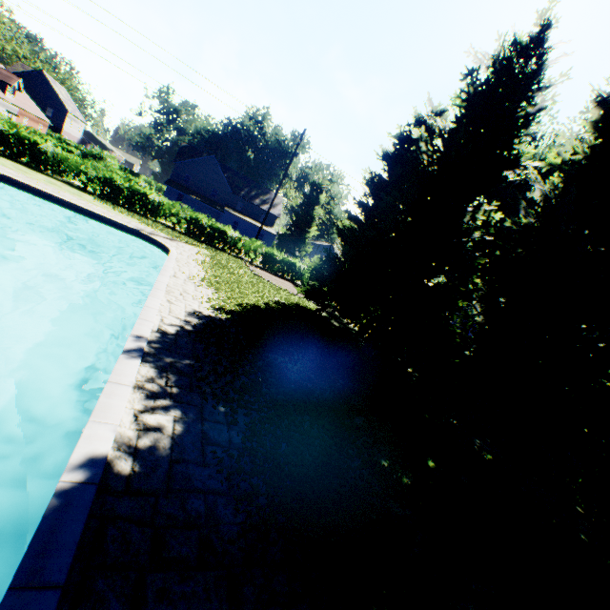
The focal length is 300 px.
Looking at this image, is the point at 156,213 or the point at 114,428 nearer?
the point at 114,428

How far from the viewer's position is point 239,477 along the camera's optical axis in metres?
3.73

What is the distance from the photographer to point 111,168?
114ft

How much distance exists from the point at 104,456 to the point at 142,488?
527 millimetres

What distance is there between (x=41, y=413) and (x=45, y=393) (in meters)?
0.72

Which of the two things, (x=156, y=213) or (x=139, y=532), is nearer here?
(x=139, y=532)

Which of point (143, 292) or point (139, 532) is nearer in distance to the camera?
point (139, 532)

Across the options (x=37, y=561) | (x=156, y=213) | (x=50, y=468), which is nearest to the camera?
(x=37, y=561)

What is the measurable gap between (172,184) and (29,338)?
1968 inches

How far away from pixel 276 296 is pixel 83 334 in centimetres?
881

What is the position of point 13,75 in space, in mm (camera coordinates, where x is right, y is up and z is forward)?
(-39202, 30861, 41062)

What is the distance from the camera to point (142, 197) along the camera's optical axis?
72.2 feet

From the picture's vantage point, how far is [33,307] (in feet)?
32.7

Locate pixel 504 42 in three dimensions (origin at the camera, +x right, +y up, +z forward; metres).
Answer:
(7.34, 9.65, 11.21)

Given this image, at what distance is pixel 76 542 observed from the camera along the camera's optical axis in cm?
234

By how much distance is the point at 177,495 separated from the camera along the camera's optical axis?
3143 millimetres

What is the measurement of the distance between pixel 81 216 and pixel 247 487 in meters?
16.8

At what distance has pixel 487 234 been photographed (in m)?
27.5

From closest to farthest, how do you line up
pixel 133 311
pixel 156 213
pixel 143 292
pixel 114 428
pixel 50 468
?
pixel 114 428, pixel 50 468, pixel 133 311, pixel 143 292, pixel 156 213

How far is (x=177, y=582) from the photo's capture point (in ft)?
8.00

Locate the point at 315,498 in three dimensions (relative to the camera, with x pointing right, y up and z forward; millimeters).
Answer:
(141, -2489, 3914)

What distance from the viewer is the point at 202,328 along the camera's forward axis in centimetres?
753

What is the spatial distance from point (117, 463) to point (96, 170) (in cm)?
2404
